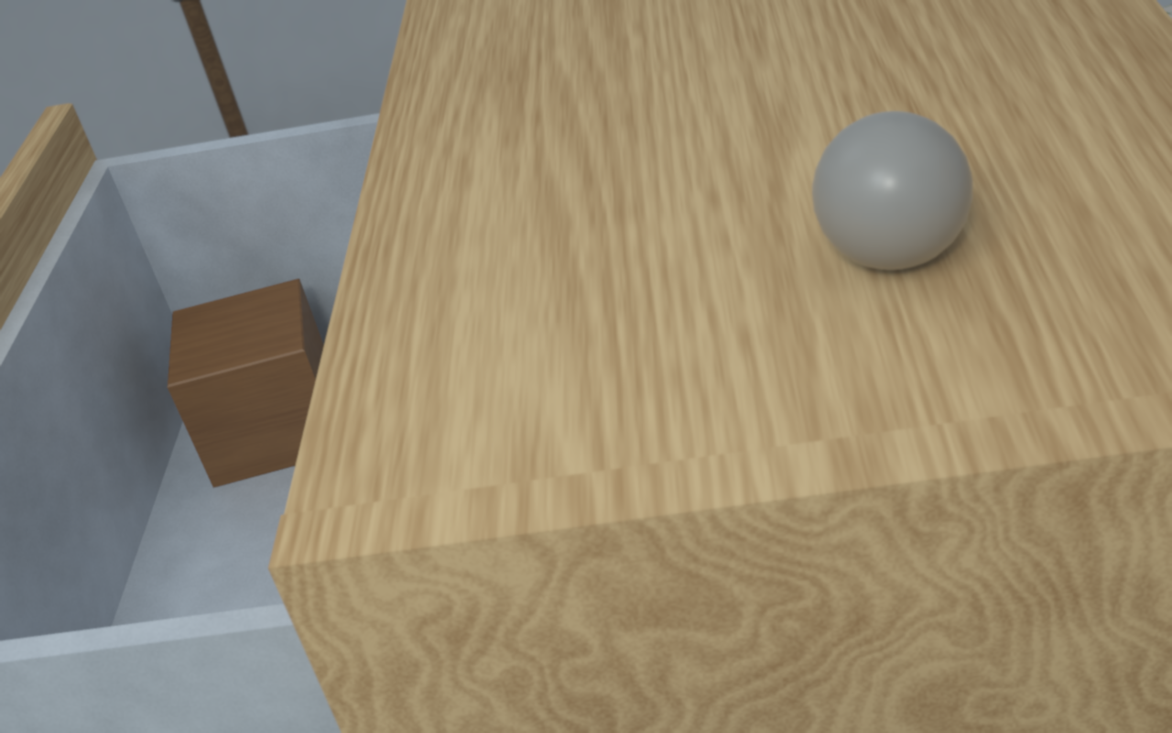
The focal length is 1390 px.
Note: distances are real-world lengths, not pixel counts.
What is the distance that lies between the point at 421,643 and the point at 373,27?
2.695m

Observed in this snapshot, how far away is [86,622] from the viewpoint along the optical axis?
526 millimetres

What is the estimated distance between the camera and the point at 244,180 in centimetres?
60.8

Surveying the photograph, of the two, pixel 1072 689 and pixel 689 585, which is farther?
pixel 1072 689

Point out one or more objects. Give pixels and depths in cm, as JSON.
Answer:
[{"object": "ball", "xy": [892, 190], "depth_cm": 33.4}]

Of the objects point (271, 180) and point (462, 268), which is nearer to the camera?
point (462, 268)

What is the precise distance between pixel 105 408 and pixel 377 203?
197mm

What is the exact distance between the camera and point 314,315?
65.2 centimetres

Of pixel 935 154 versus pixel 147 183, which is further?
pixel 147 183

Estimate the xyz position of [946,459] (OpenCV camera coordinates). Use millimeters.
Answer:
(78, 20, 302)

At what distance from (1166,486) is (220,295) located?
45.7 centimetres

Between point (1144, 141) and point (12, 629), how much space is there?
39.1 cm

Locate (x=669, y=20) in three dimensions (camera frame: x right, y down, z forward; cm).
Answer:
(3.0, -12.6, 50.7)

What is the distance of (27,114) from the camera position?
284.2cm

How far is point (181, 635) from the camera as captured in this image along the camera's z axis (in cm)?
36.8

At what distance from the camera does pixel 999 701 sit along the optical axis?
342 millimetres

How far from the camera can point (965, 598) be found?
1.049 ft

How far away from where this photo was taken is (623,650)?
0.330 metres
